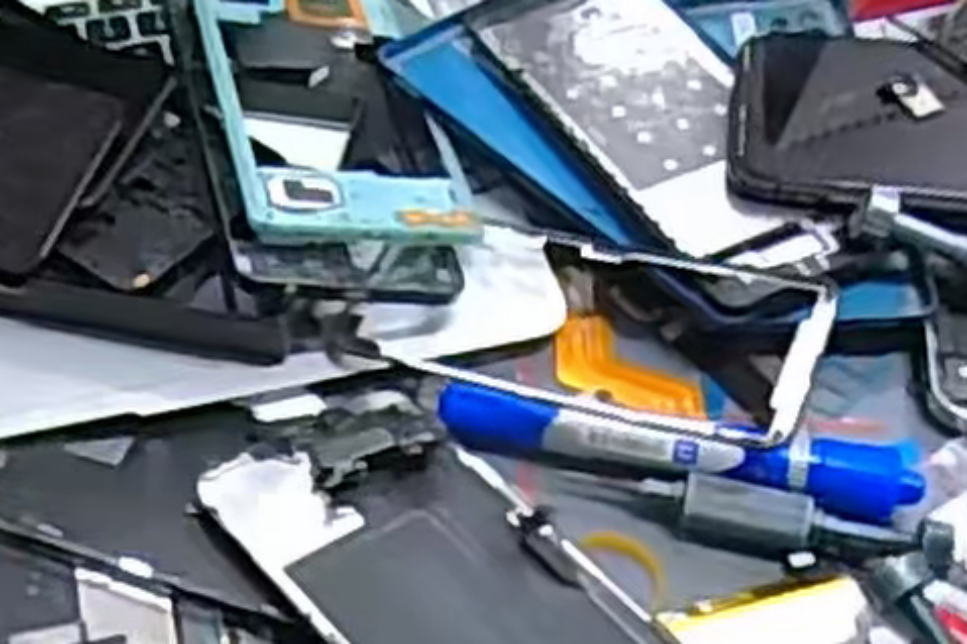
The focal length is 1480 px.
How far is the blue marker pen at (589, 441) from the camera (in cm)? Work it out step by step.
Edges: (441, 421), (926, 489)
Actual size parallel to the image plane ≈ 13.9 cm
Size in pixels = sqrt((926 - 441)^2 + (489 - 421)^2) = 490 px
Depth = focal length * actual size / size in pixels = 1480 * 13.9 / 490 = 42.0 cm
